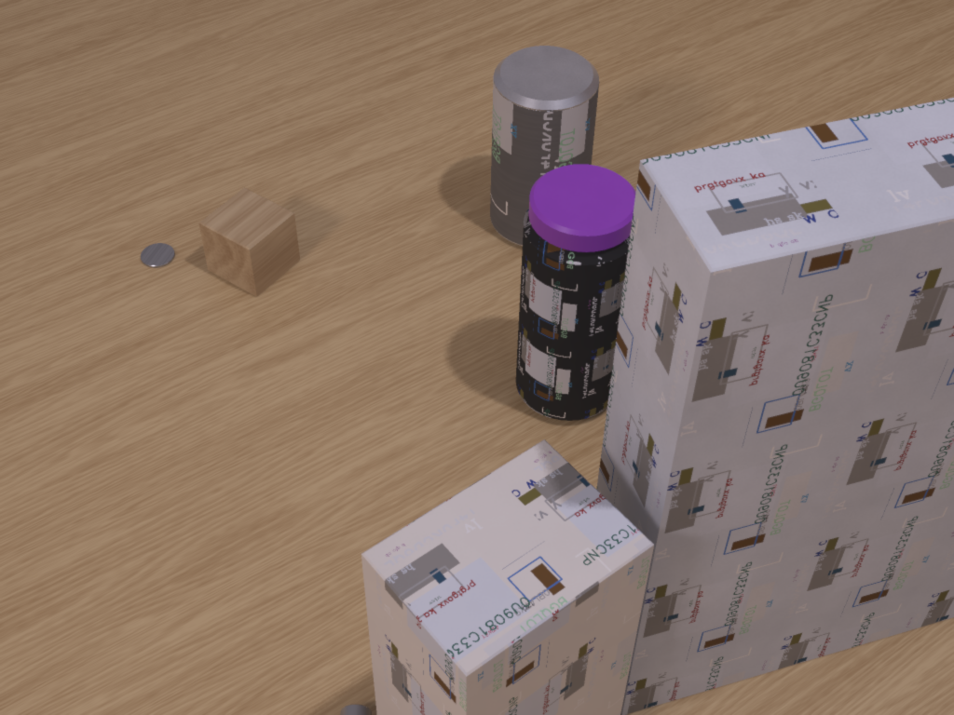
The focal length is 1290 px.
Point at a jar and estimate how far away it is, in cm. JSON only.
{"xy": [572, 289], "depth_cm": 68.5}
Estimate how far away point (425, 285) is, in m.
0.85
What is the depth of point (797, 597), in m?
0.61
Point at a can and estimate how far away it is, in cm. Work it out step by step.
Pixel: (538, 127)
Opposite edges: (492, 144), (593, 147)
Apparent span = √((593 − 492)² + (147 − 144)²) = 101 px
Real span ≈ 6.4 cm
Depth = focal length × real span ÷ apparent span = 1290 × 6.4 ÷ 101 = 81.7 cm
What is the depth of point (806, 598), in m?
0.61
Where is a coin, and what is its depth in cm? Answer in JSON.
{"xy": [157, 255], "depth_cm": 86.3}
